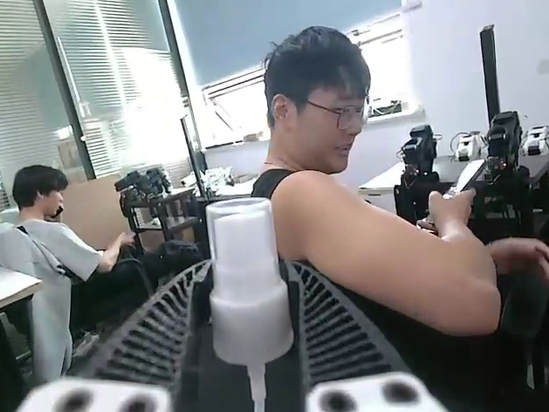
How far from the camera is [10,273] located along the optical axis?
1.607 metres

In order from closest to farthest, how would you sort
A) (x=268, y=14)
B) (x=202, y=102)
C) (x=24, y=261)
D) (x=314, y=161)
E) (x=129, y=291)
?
(x=314, y=161), (x=24, y=261), (x=129, y=291), (x=268, y=14), (x=202, y=102)

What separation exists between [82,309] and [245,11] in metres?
2.123

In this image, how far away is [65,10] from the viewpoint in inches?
108.09

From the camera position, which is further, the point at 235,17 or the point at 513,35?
the point at 235,17

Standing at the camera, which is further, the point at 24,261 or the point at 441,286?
the point at 24,261

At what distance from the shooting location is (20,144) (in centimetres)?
266.6

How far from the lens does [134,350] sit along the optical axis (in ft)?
0.289

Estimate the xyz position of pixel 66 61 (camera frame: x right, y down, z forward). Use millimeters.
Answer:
(-1458, -1014, 2751)

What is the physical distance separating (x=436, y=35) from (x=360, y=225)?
1.839 meters

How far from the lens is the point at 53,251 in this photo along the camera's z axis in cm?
178.8

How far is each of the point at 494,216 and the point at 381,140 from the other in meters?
1.218

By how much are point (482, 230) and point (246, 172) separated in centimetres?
203.5

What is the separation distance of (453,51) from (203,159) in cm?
195.9

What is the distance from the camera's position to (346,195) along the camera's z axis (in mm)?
603

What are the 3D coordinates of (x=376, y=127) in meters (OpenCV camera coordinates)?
(0.603, -0.467, 2.342)

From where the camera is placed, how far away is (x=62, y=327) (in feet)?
5.905

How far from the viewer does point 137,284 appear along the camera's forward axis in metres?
2.136

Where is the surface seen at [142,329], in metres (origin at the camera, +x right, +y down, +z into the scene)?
(-0.031, 0.029, 0.094)

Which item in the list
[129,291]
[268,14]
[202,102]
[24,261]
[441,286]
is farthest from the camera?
[202,102]

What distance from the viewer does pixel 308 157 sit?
0.722 metres

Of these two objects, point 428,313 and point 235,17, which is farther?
point 235,17

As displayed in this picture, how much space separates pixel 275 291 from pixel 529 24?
2.180 m
